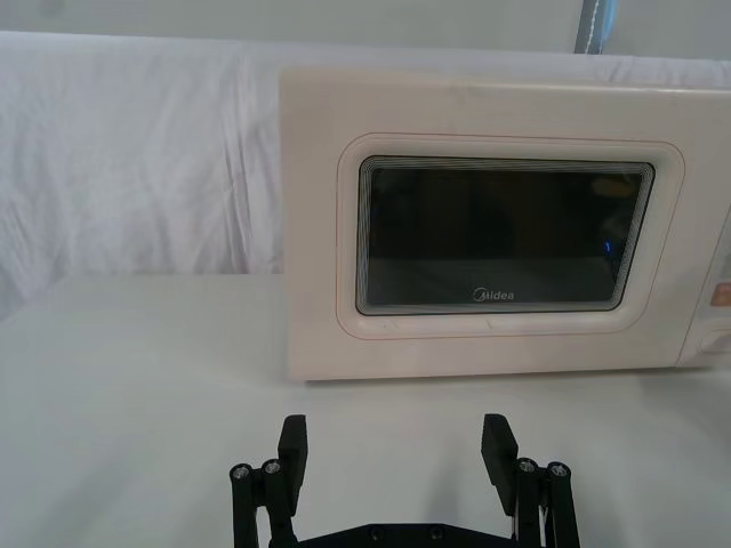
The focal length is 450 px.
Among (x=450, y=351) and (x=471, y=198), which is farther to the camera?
(x=450, y=351)

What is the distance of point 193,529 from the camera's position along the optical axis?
0.272 m

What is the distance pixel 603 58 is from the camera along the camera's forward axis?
653 millimetres

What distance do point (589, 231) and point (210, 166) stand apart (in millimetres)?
498

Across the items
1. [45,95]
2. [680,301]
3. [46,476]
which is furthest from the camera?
[45,95]

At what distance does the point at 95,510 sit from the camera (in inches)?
11.09

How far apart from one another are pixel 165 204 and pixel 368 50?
1.177 ft

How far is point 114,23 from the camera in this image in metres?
0.768

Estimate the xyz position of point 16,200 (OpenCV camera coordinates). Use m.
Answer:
(-0.488, -0.104, 0.621)

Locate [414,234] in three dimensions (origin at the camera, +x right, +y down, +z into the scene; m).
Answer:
(0.034, -0.030, 0.340)

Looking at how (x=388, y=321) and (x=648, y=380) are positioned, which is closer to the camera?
(x=388, y=321)

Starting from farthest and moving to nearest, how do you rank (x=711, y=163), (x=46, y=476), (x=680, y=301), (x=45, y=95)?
(x=45, y=95), (x=680, y=301), (x=711, y=163), (x=46, y=476)

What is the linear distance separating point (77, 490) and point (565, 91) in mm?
421

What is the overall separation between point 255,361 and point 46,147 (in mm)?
445

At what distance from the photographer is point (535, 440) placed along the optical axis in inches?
13.51

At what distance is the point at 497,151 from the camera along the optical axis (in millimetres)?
318

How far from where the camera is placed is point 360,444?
0.336 m

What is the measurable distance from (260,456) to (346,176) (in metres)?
0.208

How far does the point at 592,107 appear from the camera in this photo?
0.313 metres

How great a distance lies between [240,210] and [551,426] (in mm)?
499

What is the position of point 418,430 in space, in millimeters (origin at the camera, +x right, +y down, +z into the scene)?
(39, 121, 351)

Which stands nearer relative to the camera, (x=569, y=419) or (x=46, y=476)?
(x=46, y=476)

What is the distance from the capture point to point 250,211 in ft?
2.177
